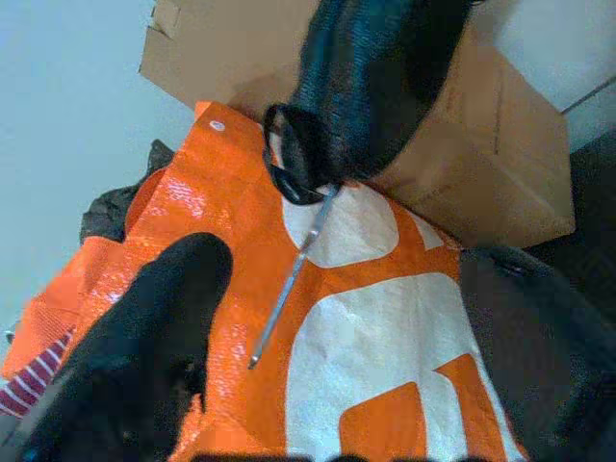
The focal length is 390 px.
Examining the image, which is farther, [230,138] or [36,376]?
[230,138]

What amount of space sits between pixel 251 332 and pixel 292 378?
0.116 ft

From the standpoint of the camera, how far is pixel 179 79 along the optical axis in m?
0.362

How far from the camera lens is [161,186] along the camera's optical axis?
0.788 feet

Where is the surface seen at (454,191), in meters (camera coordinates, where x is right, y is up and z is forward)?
(0.142, 0.040, 0.387)

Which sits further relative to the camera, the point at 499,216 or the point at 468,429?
the point at 499,216

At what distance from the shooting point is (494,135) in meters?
0.354

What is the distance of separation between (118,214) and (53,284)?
0.954ft

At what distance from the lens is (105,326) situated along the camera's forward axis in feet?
0.206

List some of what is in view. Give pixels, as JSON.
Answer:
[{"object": "thin metal rod", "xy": [289, 279]}, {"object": "dark ring", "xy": [286, 175]}]

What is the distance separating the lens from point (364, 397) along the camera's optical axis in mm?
237

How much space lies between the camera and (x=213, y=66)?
340mm

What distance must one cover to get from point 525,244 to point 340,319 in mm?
276

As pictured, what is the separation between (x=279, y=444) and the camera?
210 mm

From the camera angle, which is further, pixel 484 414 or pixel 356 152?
pixel 484 414

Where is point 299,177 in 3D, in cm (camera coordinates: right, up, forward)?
(-0.2, 1.1, 7.7)

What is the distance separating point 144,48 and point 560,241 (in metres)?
0.441

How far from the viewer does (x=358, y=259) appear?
0.942 ft
